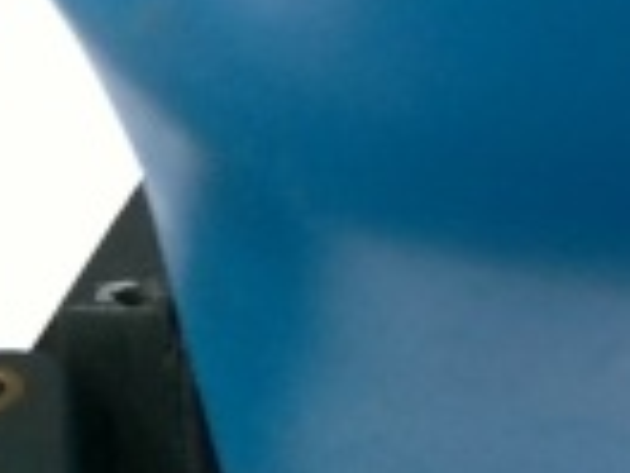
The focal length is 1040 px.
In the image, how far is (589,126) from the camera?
42 millimetres

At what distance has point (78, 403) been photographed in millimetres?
81

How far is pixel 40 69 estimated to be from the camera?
0.872 feet

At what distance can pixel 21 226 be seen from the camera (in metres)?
0.237

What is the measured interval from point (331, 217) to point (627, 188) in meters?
0.013

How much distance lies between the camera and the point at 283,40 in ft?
0.141

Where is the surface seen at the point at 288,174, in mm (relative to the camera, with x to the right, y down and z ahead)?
(-1, -3, 47)

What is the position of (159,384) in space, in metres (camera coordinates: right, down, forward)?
(-0.011, 0.011, 0.080)

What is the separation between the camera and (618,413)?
0.181 ft

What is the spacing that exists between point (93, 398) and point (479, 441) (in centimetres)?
3.4

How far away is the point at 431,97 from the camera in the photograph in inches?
1.67

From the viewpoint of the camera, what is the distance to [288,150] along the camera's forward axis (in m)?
0.046

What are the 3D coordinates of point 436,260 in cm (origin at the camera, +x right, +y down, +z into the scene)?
(0.6, 0.1, 4.8)

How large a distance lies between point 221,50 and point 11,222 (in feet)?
0.668

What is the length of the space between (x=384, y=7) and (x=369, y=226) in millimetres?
11

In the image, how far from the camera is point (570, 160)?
0.043 meters
